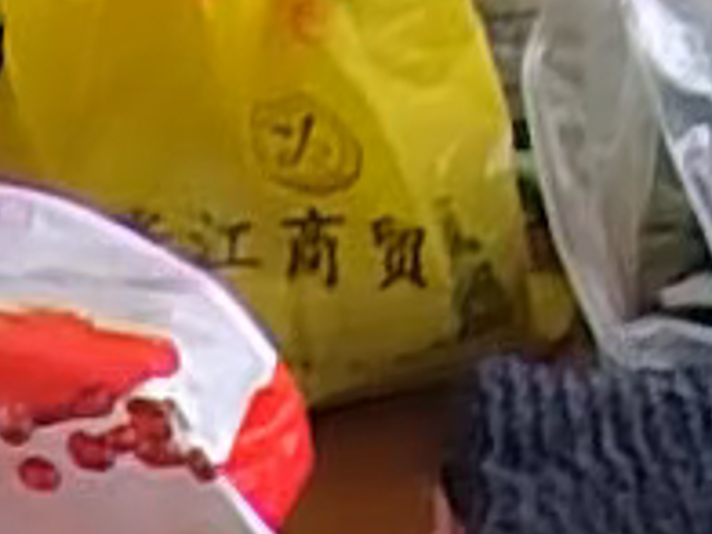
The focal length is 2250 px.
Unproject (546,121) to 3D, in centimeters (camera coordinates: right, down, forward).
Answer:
(10.1, -7.7, 119.3)

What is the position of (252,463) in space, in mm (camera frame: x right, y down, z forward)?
(-47, 90, 1026)

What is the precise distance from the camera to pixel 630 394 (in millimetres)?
1075

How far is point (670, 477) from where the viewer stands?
98.9 centimetres

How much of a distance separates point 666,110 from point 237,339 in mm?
252

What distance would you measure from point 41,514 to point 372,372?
446 mm

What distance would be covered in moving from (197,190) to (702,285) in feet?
1.077

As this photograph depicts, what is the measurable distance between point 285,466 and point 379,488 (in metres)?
0.140

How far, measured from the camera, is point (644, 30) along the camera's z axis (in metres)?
1.073

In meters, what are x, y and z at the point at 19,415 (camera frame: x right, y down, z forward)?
(-0.130, 0.058, 0.874)

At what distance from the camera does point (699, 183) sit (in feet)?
3.628

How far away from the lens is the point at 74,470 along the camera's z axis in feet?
2.904

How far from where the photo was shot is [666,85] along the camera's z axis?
1.089 metres

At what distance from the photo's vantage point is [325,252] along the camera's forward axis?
4.277 feet

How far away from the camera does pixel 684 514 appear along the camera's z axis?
3.168 feet

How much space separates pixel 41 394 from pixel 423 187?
1.489 ft

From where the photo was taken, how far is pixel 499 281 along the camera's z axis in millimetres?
1327

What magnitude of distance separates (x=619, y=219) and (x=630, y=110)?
0.075 metres
